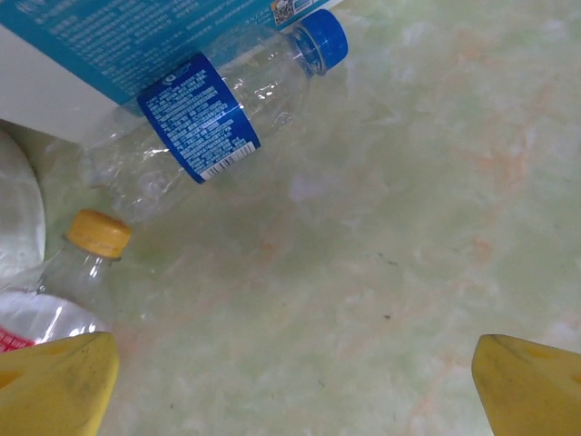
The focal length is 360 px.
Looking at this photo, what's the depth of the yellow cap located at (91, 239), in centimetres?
Around 19 cm.
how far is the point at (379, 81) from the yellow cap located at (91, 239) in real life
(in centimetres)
19 cm or so.
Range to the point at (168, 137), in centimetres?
17 cm, roughly.
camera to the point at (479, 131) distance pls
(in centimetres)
Around 21 cm.
